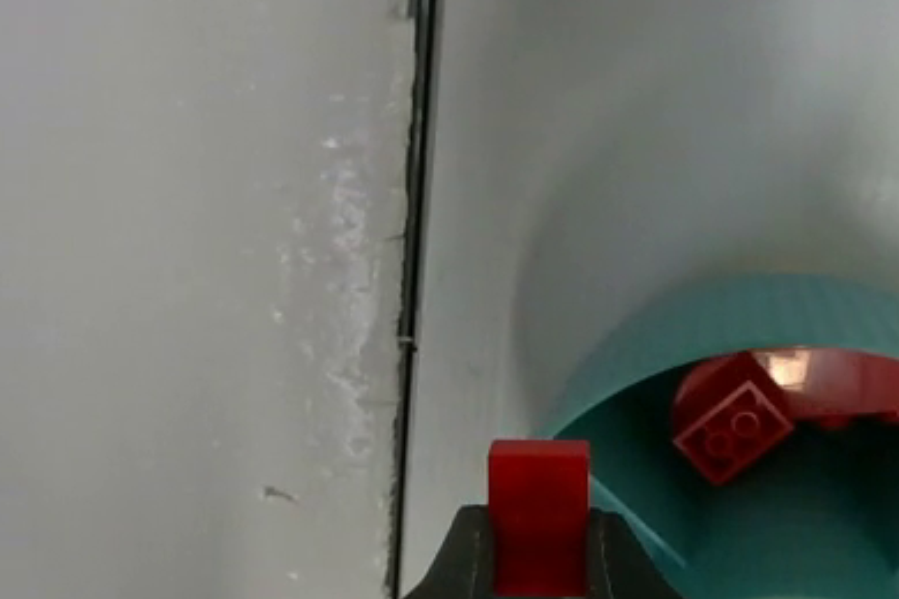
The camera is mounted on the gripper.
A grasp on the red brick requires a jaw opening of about 15 mm.
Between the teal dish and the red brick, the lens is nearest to the red brick.
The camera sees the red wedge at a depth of 213 mm.
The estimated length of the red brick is 25 mm.
